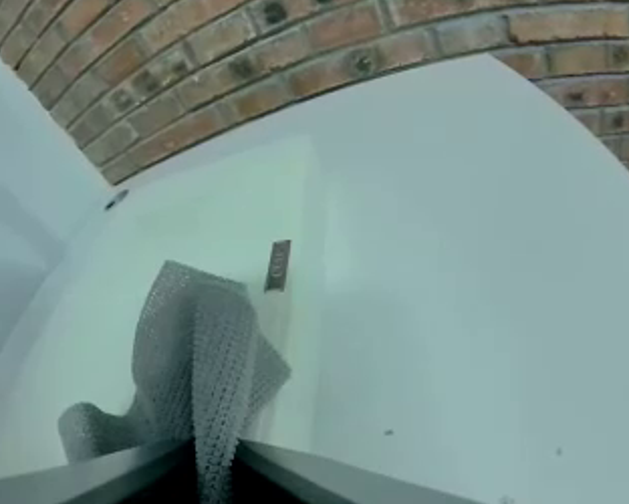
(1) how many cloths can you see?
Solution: just one
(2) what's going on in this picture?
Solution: a gripper is holding a grey textured cloth in front of a smooth white surface, with a brick wall at the top.
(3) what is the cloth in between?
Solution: the cloth is between the gripper's jaws.
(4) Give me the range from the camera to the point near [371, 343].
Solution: Looks like 18 cm.
